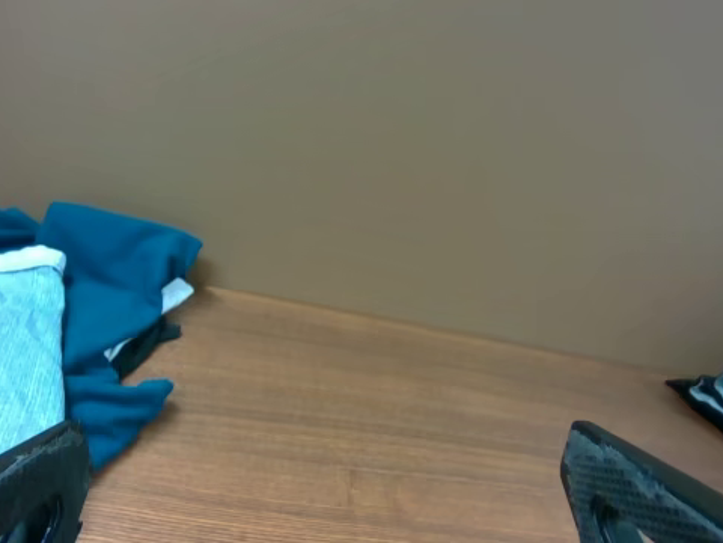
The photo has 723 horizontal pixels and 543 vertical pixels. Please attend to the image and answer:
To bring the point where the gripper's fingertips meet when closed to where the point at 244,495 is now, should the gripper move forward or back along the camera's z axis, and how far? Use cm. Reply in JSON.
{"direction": "forward", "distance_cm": 24.1}

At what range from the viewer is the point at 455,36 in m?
0.514

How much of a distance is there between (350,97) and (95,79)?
10.50 inches

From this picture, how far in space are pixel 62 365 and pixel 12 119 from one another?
0.313 metres

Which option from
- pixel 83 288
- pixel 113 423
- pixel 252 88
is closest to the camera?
pixel 113 423

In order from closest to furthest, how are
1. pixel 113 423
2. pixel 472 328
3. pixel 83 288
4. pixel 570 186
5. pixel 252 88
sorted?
1. pixel 113 423
2. pixel 83 288
3. pixel 252 88
4. pixel 570 186
5. pixel 472 328

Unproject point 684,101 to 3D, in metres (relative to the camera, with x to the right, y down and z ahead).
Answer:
(0.364, -0.191, 0.571)

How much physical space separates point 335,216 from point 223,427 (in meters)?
0.286

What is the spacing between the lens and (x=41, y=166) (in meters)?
0.519

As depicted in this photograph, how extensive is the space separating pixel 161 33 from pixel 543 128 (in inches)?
16.68

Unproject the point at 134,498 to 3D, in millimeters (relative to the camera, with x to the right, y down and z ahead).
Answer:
(-148, 148, 308)

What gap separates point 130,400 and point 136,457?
40mm

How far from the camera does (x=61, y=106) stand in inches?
19.50

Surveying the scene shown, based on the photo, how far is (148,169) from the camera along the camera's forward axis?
53.5cm

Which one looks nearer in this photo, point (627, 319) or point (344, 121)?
point (344, 121)

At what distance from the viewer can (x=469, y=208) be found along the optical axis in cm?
60.1

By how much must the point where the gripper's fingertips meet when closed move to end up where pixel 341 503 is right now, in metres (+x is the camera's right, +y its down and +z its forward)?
(-0.008, 0.134, 0.258)

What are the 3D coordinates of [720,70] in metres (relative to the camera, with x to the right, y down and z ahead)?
(0.394, -0.221, 0.559)

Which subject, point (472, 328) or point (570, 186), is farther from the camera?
point (472, 328)

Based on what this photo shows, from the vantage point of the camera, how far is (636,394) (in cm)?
65.4

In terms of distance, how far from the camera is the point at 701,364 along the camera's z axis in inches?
29.59

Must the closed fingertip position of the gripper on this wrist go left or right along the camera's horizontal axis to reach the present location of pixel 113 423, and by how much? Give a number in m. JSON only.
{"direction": "left", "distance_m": 0.167}

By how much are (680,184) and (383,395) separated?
0.451 meters

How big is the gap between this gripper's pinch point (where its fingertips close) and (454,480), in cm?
35.4

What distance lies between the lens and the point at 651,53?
542 mm

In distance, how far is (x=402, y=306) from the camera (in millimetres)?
652

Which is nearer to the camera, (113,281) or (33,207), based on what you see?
(113,281)
